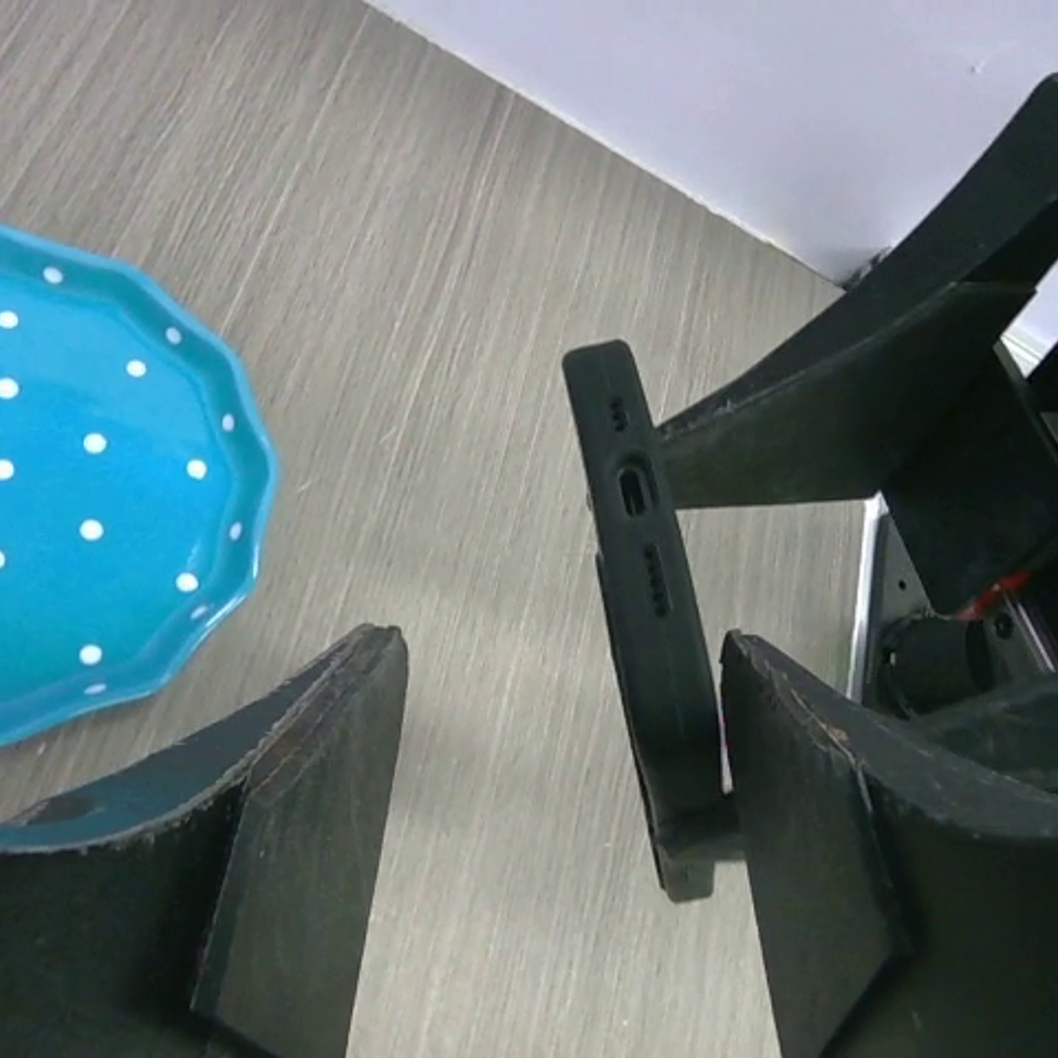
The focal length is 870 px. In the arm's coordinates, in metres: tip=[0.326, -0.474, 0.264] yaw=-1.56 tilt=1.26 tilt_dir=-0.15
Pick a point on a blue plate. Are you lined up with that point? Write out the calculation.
Blue plate: at (76, 468)
Spot straight below the gripper: (560, 639)
Error right in the image ≈ -0.103 m
Error up in the image ≈ 0.106 m
Image right, in the arm's axes = (cos(yaw), sin(yaw)) = (cos(-1.56), sin(-1.56)) = (0.011, -1.000)
Image up, in the arm's axes = (-sin(yaw), cos(yaw)) = (1.000, 0.011)
Move = error right × image right + error up × image up = -0.103 × (0.011, -1.000) + 0.106 × (1.000, 0.011) = (0.105, 0.104) m
Target = tip + move = (0.326, -0.474) + (0.105, 0.104) = (0.431, -0.370) m
Distance to move = √(0.105² + 0.104²) = 0.148 m
Lined up (within 0.02 m)? 0.148 ≥ 0.02, so no
